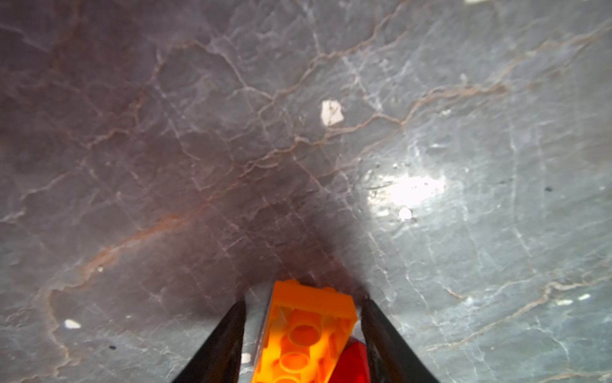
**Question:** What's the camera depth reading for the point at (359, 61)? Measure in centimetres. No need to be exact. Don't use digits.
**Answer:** Six centimetres.

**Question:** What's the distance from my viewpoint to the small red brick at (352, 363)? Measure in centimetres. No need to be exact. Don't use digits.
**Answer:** Ten centimetres.

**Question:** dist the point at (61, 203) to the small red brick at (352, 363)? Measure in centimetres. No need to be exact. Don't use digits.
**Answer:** Thirteen centimetres.

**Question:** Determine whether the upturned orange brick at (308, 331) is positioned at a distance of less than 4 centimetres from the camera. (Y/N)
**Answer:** N.

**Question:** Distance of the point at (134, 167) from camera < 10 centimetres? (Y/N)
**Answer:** Y.

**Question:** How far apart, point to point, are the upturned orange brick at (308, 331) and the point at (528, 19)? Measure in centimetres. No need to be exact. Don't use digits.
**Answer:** Eleven centimetres.

